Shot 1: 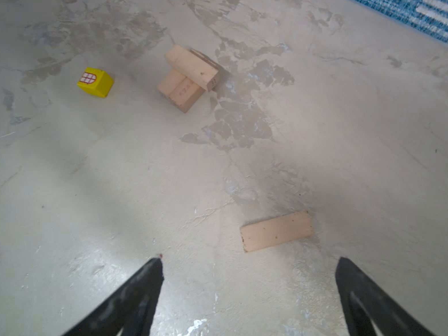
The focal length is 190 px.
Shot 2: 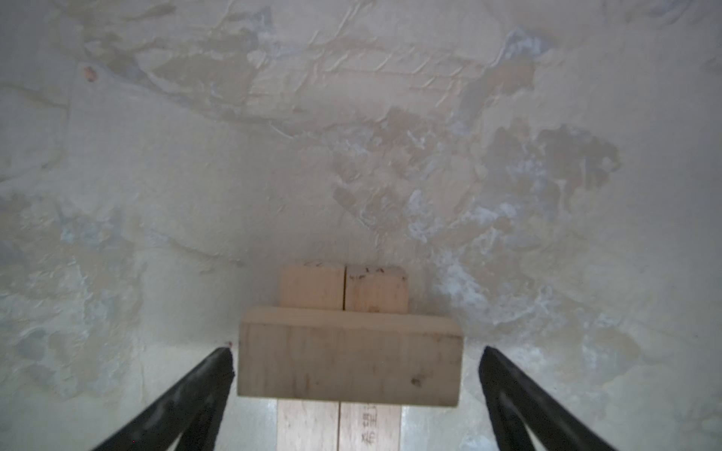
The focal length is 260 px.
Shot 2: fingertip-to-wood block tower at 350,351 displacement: 1 mm left; 12 mm up; 3 mm back.
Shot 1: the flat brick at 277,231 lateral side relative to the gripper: Right.
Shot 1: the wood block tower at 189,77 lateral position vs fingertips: 77 mm left.
